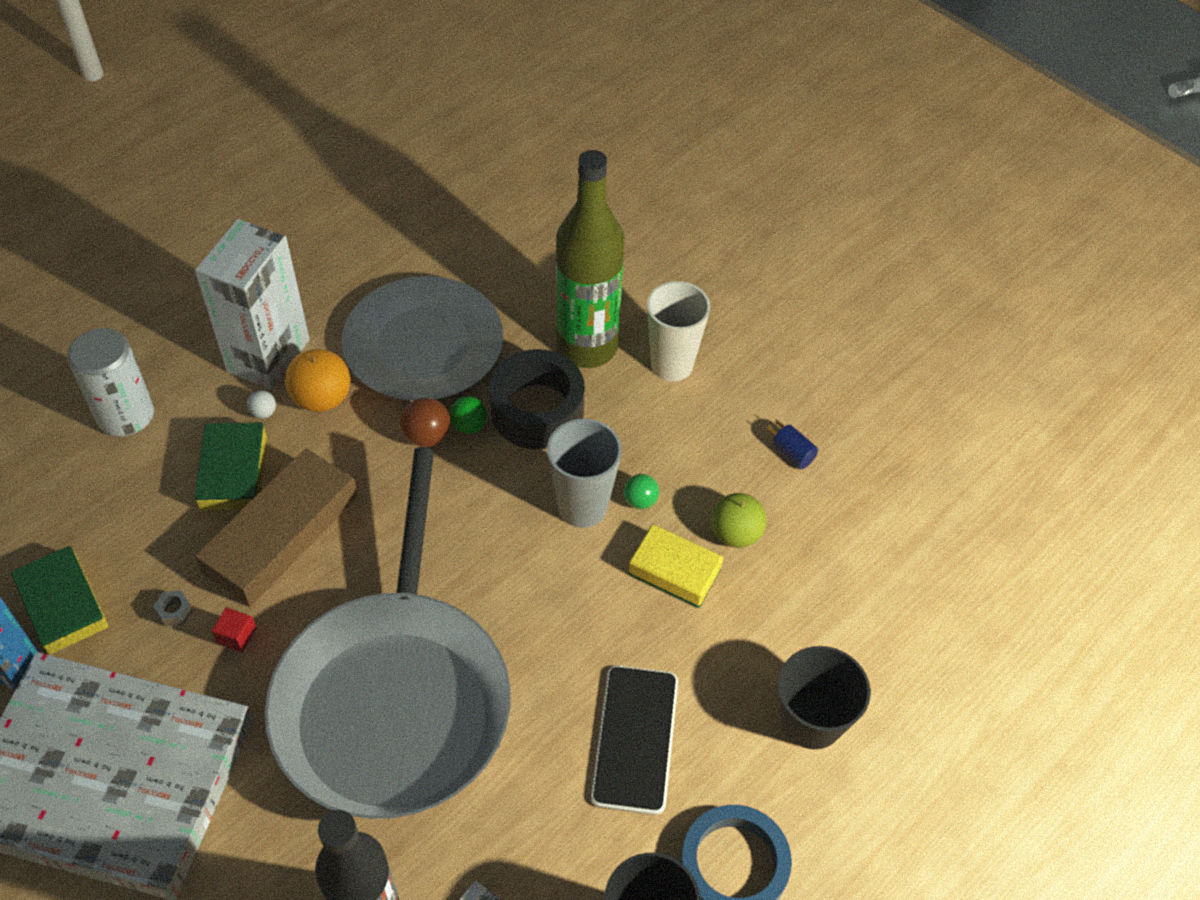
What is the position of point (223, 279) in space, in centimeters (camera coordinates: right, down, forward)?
(-40.5, -18.3, 147.5)

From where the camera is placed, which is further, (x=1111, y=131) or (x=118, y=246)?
(x=1111, y=131)

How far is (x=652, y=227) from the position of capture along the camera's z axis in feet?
5.858

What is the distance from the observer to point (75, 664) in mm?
1372

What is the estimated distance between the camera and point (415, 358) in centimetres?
164.5

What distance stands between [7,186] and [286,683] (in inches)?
33.58

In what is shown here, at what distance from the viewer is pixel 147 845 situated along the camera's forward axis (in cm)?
127.0

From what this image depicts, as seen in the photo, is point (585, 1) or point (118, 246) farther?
point (585, 1)

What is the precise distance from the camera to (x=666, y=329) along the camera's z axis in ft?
5.088

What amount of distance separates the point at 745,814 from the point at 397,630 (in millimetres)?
404

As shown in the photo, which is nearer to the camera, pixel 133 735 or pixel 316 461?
pixel 133 735

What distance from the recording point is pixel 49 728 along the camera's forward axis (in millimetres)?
1333

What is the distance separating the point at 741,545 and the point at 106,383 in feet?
2.334

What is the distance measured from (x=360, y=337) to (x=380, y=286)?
0.094 metres

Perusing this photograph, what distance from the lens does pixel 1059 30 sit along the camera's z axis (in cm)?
202.1

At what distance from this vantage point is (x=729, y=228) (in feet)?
5.867

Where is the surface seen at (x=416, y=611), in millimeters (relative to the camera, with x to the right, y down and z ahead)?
(-190, 167, 1422)
